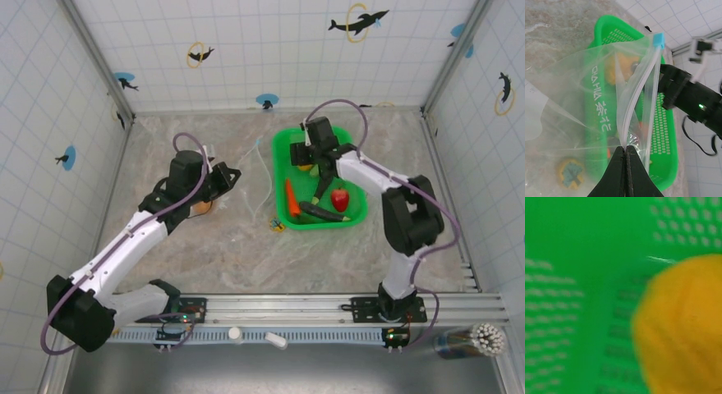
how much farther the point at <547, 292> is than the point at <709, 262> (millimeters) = 28
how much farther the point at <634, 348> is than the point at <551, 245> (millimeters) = 37
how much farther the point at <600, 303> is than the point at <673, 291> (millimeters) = 70
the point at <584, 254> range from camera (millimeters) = 208
